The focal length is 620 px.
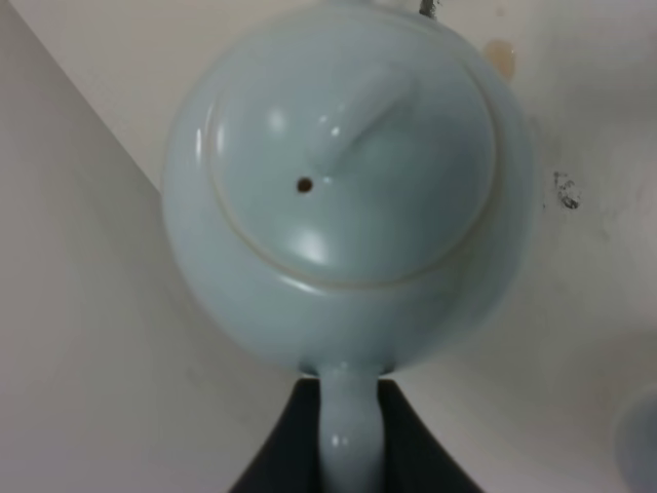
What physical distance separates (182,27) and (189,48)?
10 millimetres

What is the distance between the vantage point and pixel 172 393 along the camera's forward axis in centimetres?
36.7

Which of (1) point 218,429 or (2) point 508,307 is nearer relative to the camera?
(2) point 508,307

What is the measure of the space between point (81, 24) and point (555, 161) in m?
0.29

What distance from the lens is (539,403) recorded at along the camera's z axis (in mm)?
245

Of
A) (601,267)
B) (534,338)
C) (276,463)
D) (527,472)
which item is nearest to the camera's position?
(276,463)

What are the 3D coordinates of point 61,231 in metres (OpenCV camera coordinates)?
(-0.162, -0.011, 0.372)

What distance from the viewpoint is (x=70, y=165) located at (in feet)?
1.27

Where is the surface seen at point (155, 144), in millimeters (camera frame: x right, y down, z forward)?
(-104, -62, 363)

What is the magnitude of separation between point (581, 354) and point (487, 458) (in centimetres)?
8.0

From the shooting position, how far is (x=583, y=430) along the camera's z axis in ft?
0.78

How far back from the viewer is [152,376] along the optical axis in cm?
36.6

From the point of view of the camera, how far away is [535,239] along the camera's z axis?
0.712 feet

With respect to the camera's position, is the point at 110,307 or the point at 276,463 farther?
the point at 110,307

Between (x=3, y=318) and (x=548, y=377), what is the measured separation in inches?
10.98

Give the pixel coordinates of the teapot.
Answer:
(349, 185)

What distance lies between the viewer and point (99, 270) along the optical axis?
1.226 feet

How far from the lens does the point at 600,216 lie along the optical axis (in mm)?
198
